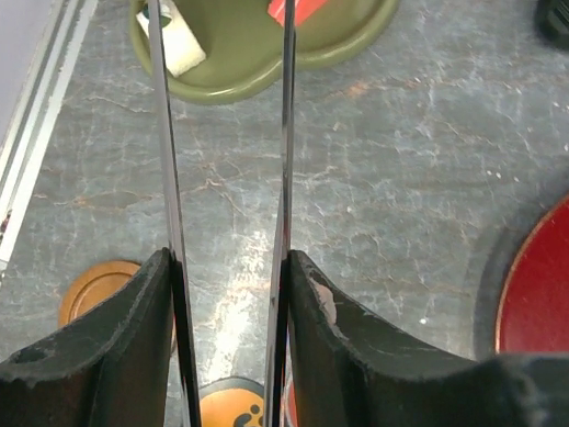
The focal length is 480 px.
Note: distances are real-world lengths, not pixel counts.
Length of the straight line joining pixel (252,128) and pixel (455,176)? No need to be exact.
Answer:
174 mm
Depth check: which is nearer the camera, pixel (67,49) or pixel (427,308)?
Answer:
pixel (427,308)
1000 mm — is pixel (94,274) closer than that to the camera? Write 1 for yes and 0 for no.
Answer:
1
Which object, pixel (7,355) or pixel (339,300), has more distance to the camera?
Answer:
pixel (7,355)
Could you tell me how far apart pixel (339,300) and pixel (94,274) really are? No need to be exact.
Answer:
353 mm
Taking 510 mm as the threshold, is pixel (455,176) beyond it from the camera? Write 1 for yes and 0 for no.
Answer:
0
